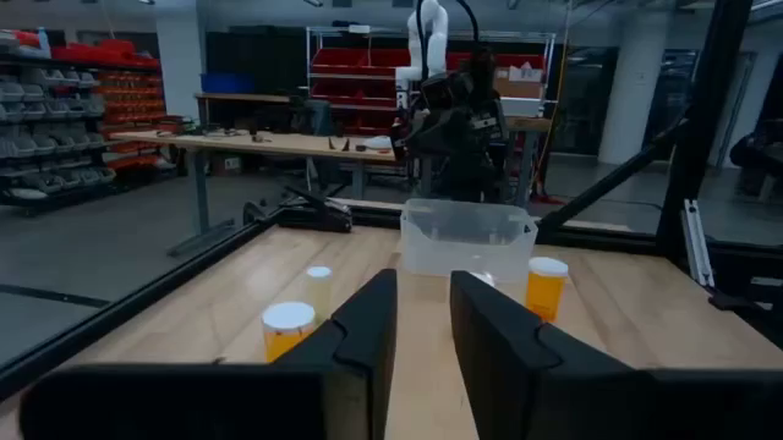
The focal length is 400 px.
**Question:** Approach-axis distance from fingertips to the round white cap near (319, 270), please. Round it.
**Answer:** about 30 cm

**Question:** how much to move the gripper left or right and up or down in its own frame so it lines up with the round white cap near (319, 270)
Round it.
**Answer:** left 9 cm, then down 14 cm

